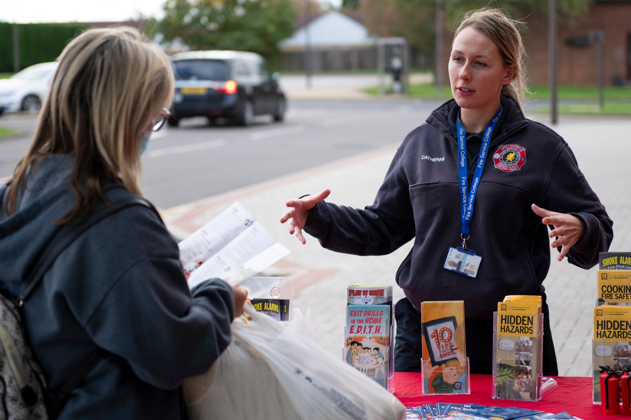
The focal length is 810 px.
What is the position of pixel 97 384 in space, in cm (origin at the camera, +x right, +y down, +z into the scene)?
(-50, 40, 187)

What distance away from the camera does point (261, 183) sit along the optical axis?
12853 mm

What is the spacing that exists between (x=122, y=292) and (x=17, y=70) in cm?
5459

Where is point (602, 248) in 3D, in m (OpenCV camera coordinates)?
(1.01, 0.13, 2.83)

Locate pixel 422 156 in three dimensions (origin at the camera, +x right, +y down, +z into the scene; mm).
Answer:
(405, -203, 3055)

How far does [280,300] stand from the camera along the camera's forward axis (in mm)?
2785

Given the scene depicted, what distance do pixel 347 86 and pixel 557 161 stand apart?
46.9 metres

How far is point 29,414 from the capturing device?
1.86m

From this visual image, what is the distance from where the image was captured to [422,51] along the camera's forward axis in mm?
69845

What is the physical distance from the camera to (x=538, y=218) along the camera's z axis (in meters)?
2.93

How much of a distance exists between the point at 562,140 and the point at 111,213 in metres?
1.80

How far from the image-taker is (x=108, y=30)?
1987 millimetres

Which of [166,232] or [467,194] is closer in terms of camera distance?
[166,232]

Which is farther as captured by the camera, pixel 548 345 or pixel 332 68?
pixel 332 68

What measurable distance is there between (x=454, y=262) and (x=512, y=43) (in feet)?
2.77

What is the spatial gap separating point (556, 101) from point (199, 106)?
388 inches

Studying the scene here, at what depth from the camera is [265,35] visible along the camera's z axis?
218 feet

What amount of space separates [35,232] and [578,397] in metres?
1.83

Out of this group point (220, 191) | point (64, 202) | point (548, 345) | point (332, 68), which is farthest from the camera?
point (332, 68)

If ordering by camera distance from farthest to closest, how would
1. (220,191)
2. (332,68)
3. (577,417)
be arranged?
(332,68)
(220,191)
(577,417)

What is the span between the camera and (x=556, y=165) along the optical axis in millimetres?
2897

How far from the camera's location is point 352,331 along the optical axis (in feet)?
8.79
